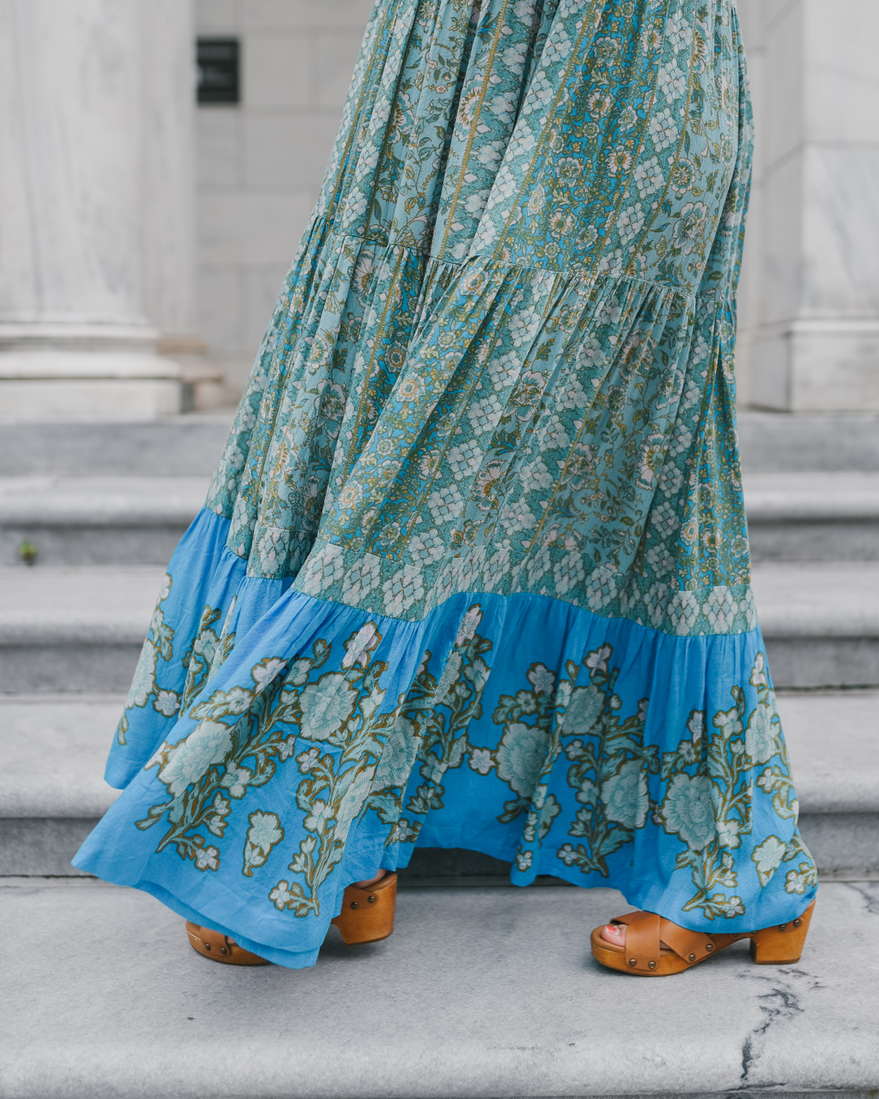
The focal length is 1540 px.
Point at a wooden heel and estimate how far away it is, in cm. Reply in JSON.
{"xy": [782, 941], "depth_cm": 172.9}
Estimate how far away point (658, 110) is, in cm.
160.8
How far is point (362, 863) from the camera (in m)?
1.674
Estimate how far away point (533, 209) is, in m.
1.589
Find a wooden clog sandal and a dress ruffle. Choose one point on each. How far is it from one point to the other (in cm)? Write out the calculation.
Wooden clog sandal: pixel (691, 945), depth ~ 171.4 cm
Dress ruffle: pixel (455, 763), depth ~ 179.4 cm
Gap across the image ~ 32.6 cm
Depth gap = 179.4 - 171.4 = 8.0 cm
Total distance = sqrt(gap across the image**2 + depth gap**2) = sqrt(32.6**2 + 8.0**2) = 33.6 cm
